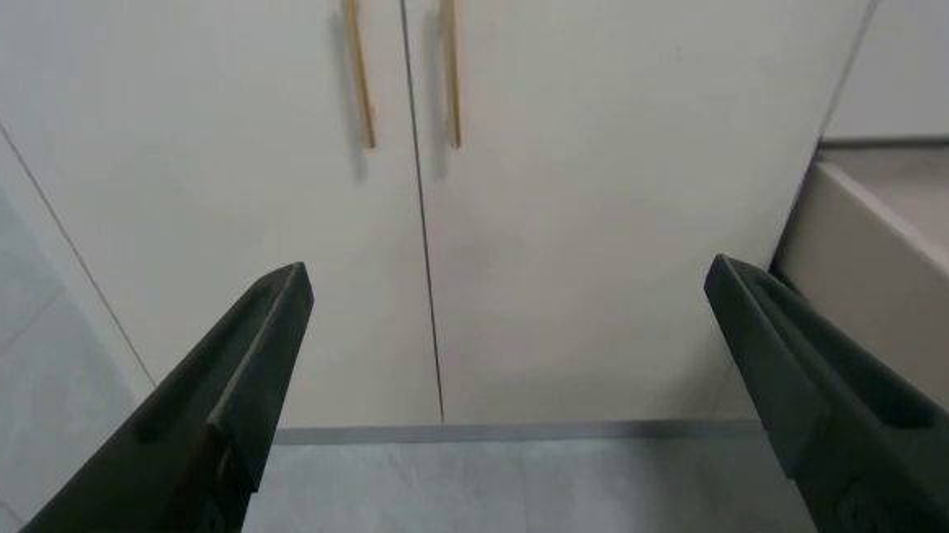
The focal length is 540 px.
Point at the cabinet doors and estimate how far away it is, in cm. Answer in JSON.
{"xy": [572, 180], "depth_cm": 56.5}
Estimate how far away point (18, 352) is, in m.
0.577
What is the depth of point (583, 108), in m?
0.517
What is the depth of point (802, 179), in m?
0.589
